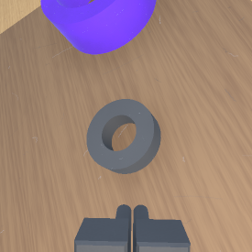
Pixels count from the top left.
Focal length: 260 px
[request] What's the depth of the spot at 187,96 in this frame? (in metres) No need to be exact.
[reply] ~0.23m
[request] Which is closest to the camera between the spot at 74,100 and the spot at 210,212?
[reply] the spot at 210,212
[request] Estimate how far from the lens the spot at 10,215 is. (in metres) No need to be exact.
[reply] ~0.26m
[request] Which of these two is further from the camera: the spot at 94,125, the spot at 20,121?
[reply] the spot at 20,121
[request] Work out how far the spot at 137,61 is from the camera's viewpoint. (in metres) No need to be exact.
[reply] ~0.26m
